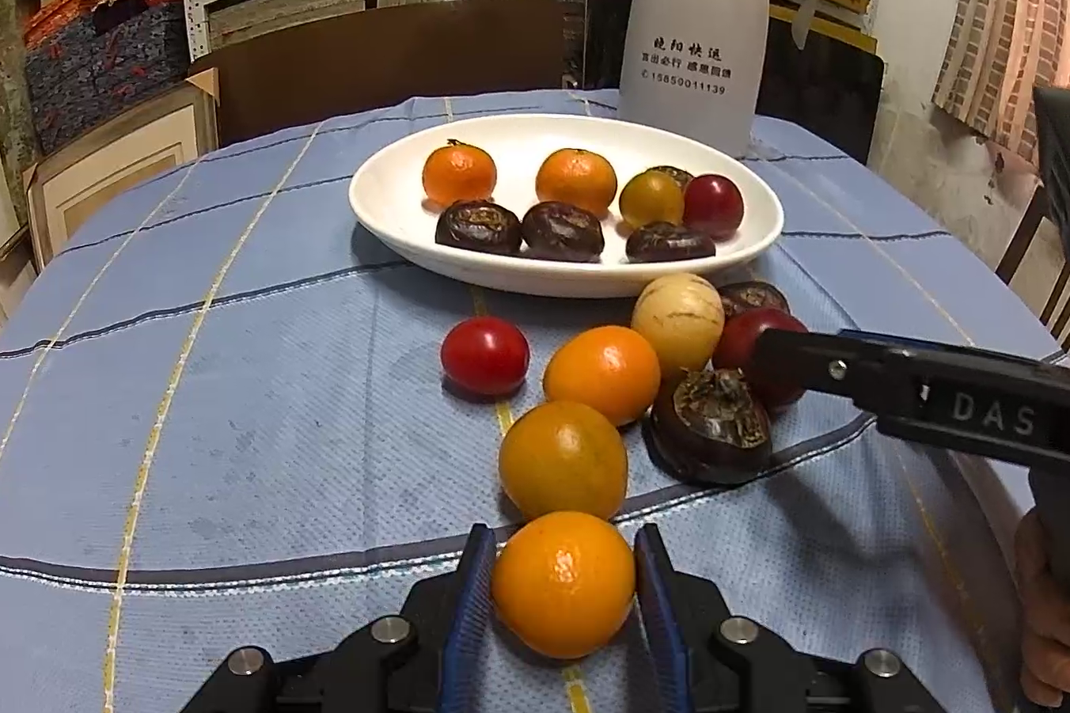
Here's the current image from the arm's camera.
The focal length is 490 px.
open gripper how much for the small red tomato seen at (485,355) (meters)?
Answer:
Around 0.032 meters across.
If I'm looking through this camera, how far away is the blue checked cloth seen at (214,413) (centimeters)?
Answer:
The blue checked cloth seen at (214,413) sits about 17.0 centimeters away.
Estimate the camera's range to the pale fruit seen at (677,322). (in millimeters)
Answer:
It's 167 millimeters away.
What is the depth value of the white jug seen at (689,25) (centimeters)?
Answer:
Roughly 31.0 centimeters.
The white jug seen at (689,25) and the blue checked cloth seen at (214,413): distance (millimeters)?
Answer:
About 450 millimeters, straight-line.
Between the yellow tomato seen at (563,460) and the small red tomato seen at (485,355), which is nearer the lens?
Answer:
The yellow tomato, by the look of it.
